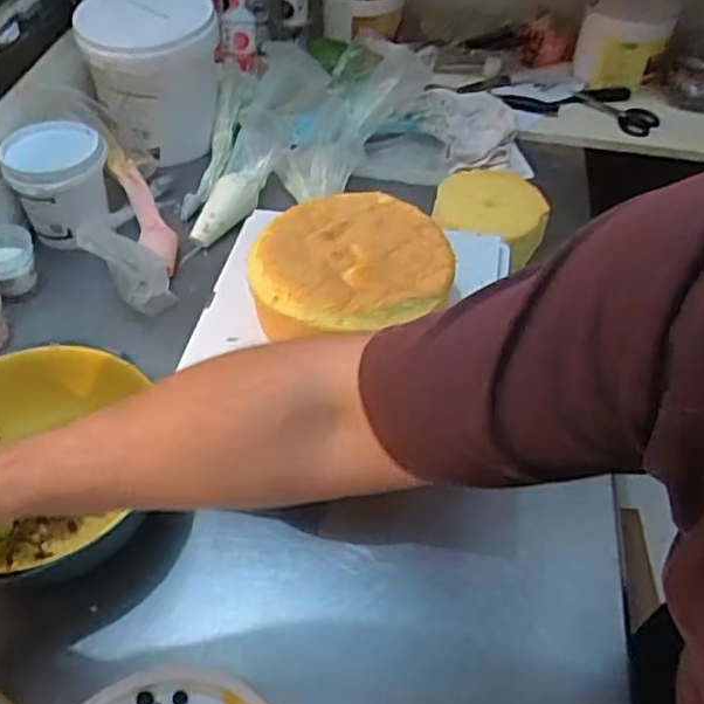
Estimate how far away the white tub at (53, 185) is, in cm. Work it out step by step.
Opposite edges: (54, 120), (55, 249)
True size ≈ 17.6 cm
Size in pixels = √((55 − 54)² + (249 − 120)²) = 129 px
Focal length ≈ 720 px
Distance from the camera = focal length × true size / size in pixels = 720 × 17.6 / 129 = 98.2 cm
